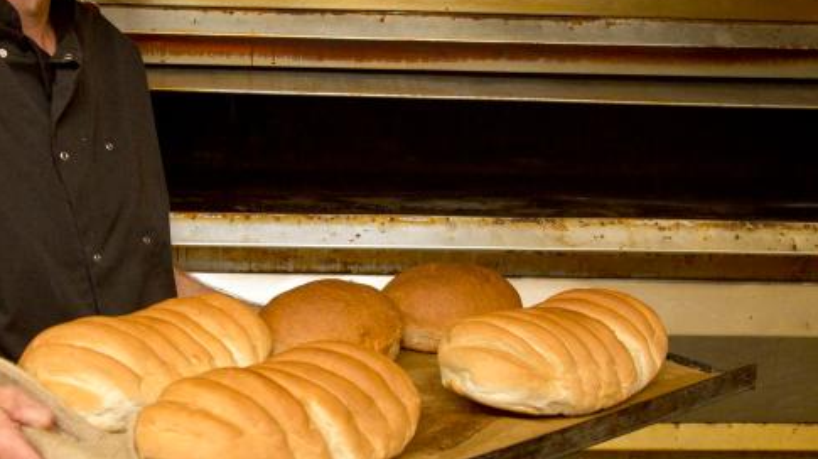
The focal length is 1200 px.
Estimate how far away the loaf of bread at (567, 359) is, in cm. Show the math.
Edge pixels: (445, 387), (664, 324)
Real size ~ 27.9 cm
Size in pixels = sqrt((664 - 445)**2 + (387 - 324)**2) = 228 px
Distance = focal length * real size / size in pixels = 1200 * 27.9 / 228 = 146.8 cm
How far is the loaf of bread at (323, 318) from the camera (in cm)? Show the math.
Edge pixels: (262, 315), (401, 318)
Real size ~ 19.2 cm
Size in pixels = sqrt((401 - 262)**2 + (318 - 315)**2) = 139 px
Distance = focal length * real size / size in pixels = 1200 * 19.2 / 139 = 165.8 cm
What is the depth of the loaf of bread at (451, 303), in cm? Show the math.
Edge pixels: (402, 344), (513, 286)
Real size ~ 18.8 cm
Size in pixels = sqrt((513 - 402)**2 + (344 - 286)**2) = 125 px
Distance = focal length * real size / size in pixels = 1200 * 18.8 / 125 = 180.5 cm
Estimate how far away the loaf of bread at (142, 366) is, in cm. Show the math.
Edge pixels: (18, 367), (261, 314)
Real size ~ 26.8 cm
Size in pixels = sqrt((261 - 18)**2 + (367 - 314)**2) = 249 px
Distance = focal length * real size / size in pixels = 1200 * 26.8 / 249 = 129.2 cm
